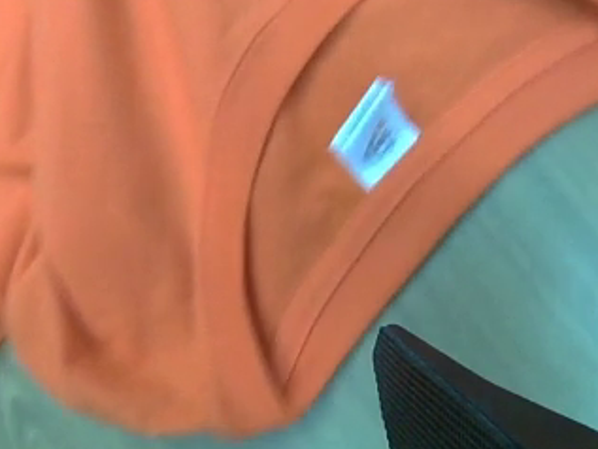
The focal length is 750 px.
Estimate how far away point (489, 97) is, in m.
0.25
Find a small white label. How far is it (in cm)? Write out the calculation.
Location: (376, 138)
Opposite edges: (344, 164), (400, 108)
Size in the image = sqrt((400 - 344)^2 + (164 - 108)^2) = 79 px
Actual size ≈ 2.6 cm
Distance from the camera = focal length * actual size / size in the image = 750 * 2.6 / 79 = 24.7 cm
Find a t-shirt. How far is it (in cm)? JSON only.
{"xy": [195, 55], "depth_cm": 28.3}
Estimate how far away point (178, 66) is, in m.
0.28
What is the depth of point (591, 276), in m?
0.24
